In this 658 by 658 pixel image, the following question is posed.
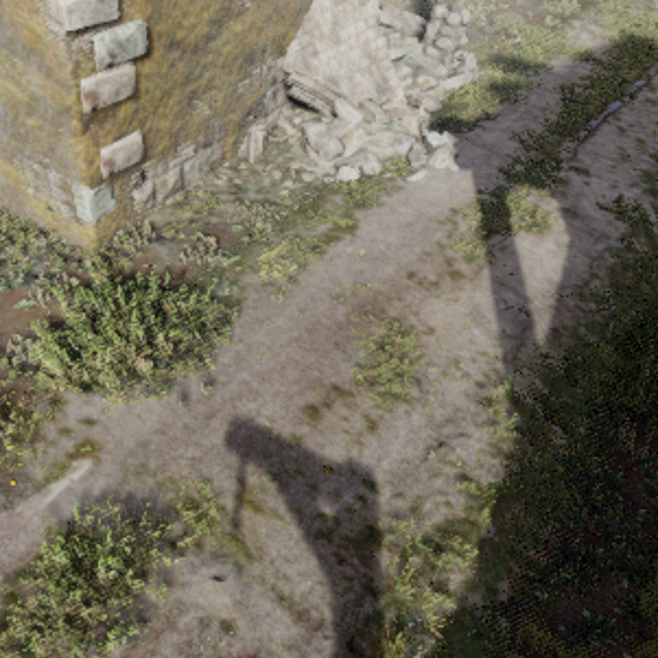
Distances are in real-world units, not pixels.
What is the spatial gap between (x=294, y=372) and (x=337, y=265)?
1.83m

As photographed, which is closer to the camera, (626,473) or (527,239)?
(626,473)

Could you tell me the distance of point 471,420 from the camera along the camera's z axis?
23.6ft

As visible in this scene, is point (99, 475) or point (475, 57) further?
point (475, 57)

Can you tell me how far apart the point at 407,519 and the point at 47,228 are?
5730 millimetres

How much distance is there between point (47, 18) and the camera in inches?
276

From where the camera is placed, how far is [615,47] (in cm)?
1409

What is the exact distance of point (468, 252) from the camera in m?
9.02

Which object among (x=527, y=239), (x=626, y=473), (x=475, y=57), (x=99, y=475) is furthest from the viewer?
(x=475, y=57)

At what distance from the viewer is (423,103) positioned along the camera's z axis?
11.7 metres

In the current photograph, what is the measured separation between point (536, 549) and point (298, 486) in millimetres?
2264

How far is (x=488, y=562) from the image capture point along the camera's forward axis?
616 cm

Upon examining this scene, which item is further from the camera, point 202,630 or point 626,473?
point 626,473

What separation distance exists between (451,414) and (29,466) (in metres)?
4.08

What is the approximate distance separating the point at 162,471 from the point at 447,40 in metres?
9.17

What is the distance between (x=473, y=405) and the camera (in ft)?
24.1

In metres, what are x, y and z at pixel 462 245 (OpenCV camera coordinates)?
(1.79, -1.11, 9.20)

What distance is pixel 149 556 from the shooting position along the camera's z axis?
593 cm

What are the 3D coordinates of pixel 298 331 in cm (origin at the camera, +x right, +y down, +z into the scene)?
(-33, 2, 795)

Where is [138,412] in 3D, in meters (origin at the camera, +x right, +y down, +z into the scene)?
(-1.85, 0.81, 6.99)

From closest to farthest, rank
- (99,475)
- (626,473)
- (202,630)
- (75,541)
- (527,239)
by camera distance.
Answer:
(202,630)
(75,541)
(99,475)
(626,473)
(527,239)

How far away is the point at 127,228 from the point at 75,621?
5078mm

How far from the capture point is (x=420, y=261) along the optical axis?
29.2 feet
